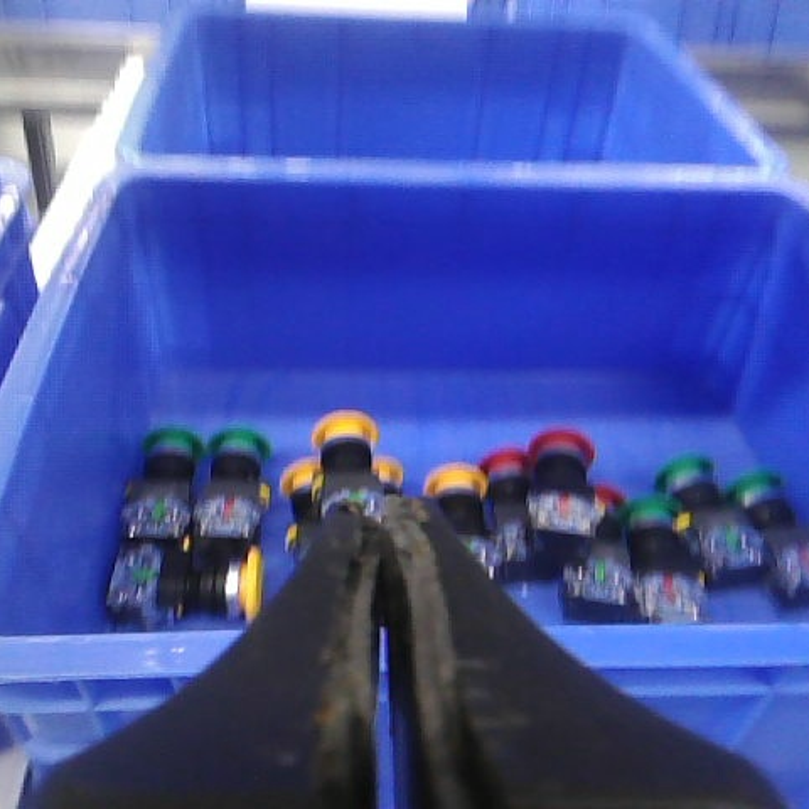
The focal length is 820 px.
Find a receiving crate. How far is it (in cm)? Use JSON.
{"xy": [262, 88], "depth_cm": 78.1}
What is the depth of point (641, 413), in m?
0.58
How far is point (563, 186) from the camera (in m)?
0.50
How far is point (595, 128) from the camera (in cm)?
81.7
